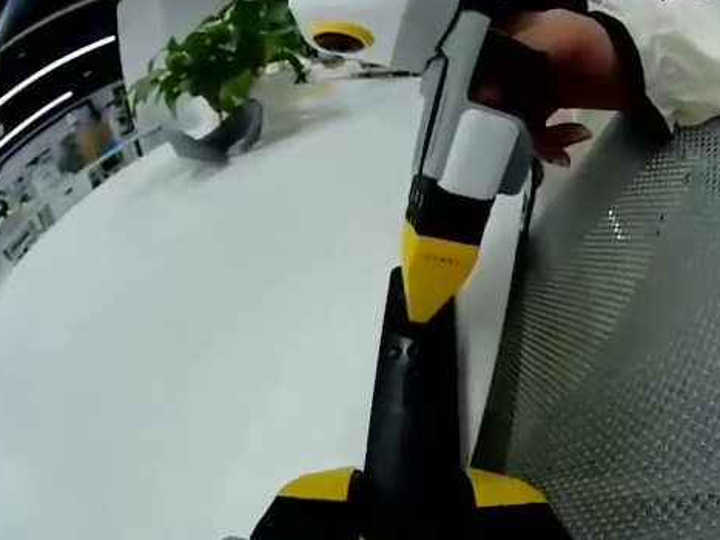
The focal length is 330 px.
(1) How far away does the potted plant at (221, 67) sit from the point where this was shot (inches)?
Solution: Approximately 18 in.
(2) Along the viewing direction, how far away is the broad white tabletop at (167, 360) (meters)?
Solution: Approximately 0.18 m.
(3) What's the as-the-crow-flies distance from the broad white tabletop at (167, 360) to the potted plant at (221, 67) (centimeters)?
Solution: Approximately 51 cm.
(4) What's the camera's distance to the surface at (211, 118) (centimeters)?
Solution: Approximately 55 cm.
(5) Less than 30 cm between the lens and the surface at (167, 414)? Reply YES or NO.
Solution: YES.
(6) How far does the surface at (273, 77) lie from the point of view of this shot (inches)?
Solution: Approximately 20 in.
